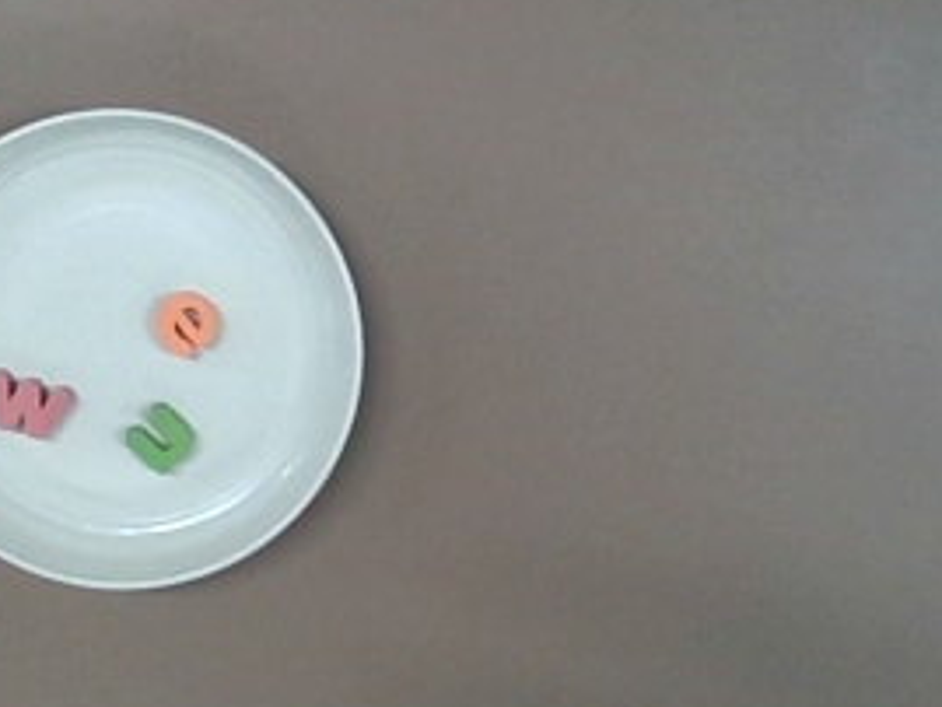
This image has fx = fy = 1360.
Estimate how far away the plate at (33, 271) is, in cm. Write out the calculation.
Real size ≈ 19.9 cm
Opposite edges: (120, 110), (120, 586)
Size in the image = 586 - 110 = 476 px
Distance = focal length * real size / size in the image = 1360 * 19.9 / 476 = 56.9 cm
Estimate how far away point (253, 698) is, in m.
0.592
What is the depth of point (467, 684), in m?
0.590
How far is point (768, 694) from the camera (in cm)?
58.8
